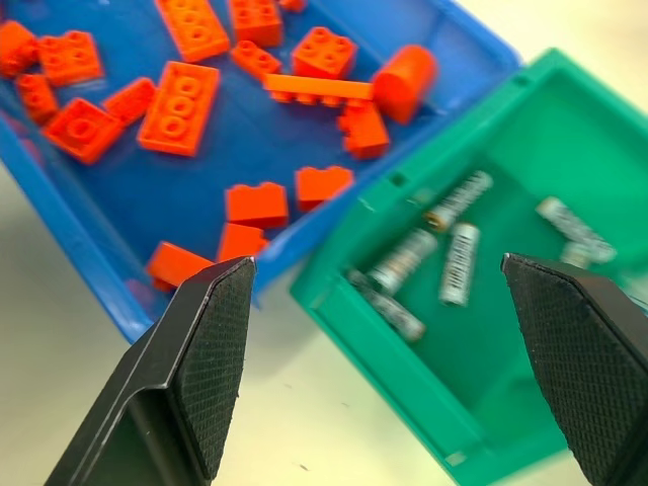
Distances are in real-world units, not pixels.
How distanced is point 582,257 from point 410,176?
0.137m

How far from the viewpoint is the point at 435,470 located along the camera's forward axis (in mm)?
182

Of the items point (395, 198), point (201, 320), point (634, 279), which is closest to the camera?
point (201, 320)

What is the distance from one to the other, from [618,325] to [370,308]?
4.63 inches

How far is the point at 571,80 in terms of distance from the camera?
0.199 meters

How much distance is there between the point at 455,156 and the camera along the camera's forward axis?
0.181 m

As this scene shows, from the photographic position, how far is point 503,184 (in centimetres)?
24.9

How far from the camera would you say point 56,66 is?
226 millimetres

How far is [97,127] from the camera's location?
0.218 metres

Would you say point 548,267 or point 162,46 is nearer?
point 548,267

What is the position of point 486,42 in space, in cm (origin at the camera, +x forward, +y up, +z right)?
(22.4, 11.4, 9.5)

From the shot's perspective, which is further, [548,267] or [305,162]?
[305,162]

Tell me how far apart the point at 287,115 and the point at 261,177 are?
0.046 meters

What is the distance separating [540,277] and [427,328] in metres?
0.132

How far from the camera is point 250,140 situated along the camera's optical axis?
235mm

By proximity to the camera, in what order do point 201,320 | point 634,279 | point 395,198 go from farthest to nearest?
point 634,279
point 395,198
point 201,320

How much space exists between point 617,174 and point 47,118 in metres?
0.312

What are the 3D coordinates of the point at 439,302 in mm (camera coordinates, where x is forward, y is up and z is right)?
(218, -33, 66)

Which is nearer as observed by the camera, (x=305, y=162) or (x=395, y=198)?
(x=395, y=198)

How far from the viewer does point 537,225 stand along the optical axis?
0.243 m

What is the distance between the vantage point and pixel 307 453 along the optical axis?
18.2 cm

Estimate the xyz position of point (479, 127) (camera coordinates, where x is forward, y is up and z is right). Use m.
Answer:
(0.181, 0.053, 0.073)

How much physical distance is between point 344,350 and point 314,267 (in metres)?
0.041
